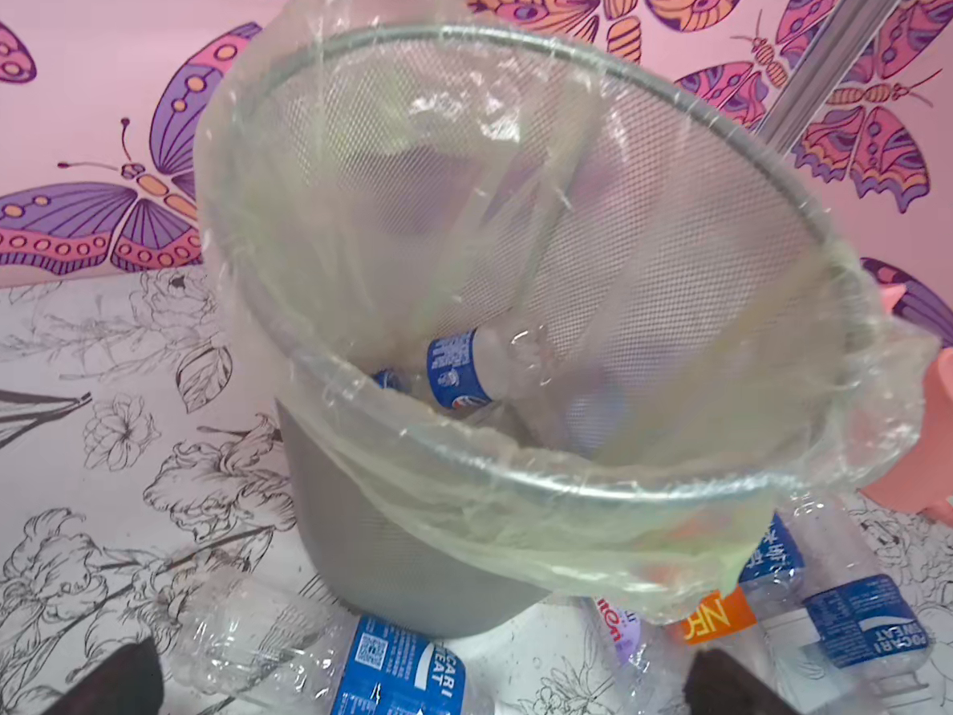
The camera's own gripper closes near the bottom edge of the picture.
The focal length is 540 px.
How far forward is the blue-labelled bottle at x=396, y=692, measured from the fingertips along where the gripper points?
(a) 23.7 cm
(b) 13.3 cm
(b) 13.3 cm
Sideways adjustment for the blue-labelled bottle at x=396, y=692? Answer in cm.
1.6 cm to the left
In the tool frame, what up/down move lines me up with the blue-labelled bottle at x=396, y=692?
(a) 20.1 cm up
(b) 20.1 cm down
(b) 20.1 cm down
